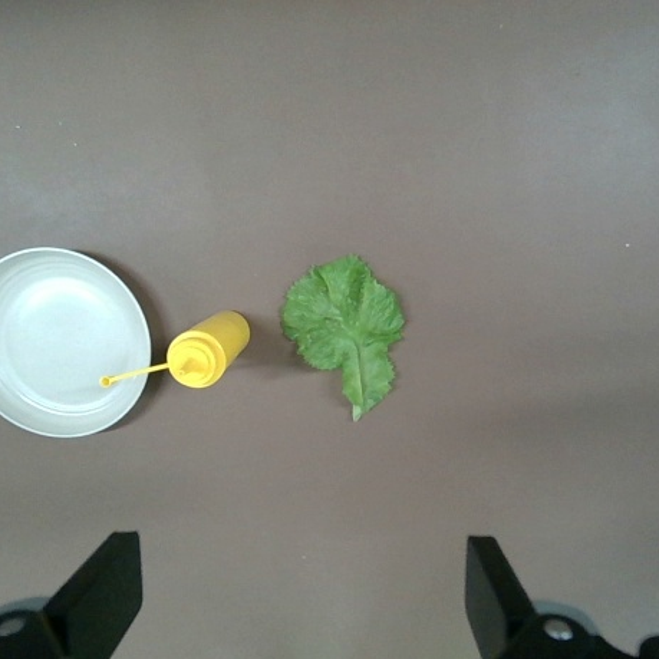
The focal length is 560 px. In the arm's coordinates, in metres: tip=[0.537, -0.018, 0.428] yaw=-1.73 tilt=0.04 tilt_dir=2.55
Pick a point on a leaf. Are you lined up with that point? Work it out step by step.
Leaf: pixel (343, 319)
Where the gripper would land: (338, 343)
Gap right in the picture ≈ 0.005 m
Gap up in the picture ≈ 0.023 m
Picture right, in the arm's axes = (cos(yaw), sin(yaw)) = (cos(-1.73), sin(-1.73)) = (-0.159, -0.987)
Picture up, in the arm's axes = (-sin(yaw), cos(yaw)) = (0.987, -0.159)
Move = gap right · picture right + gap up · picture up = 0.005 · (-0.159, -0.987) + 0.023 · (0.987, -0.159) = (0.022, -0.009) m
Target = tip + move = (0.537, -0.018) + (0.022, -0.009) = (0.559, -0.027) m
Distance to move = √(0.022² + (-0.009)²) = 0.024 m
Lined up (within 0.02 m)? 0.024 ≥ 0.02, so no
